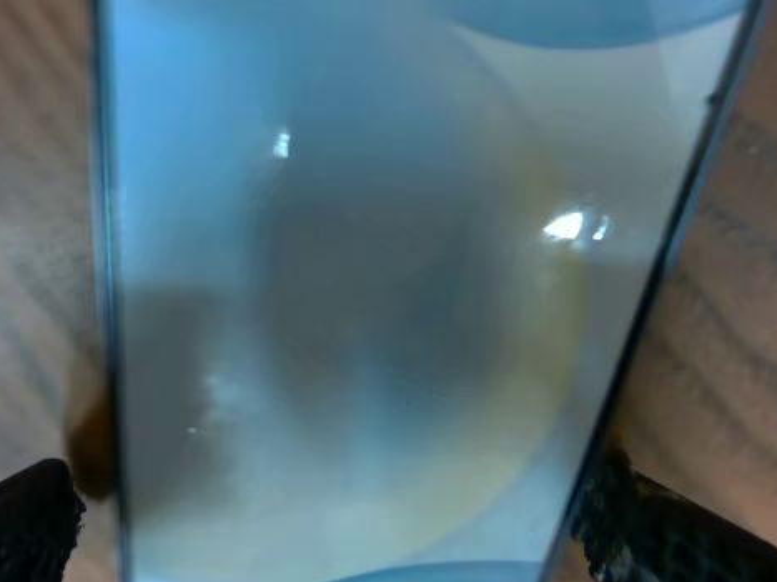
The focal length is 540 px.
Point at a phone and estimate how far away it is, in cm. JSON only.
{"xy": [400, 172], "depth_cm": 7.5}
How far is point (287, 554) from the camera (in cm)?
9.7
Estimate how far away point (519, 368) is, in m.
0.087
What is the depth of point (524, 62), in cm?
7.1
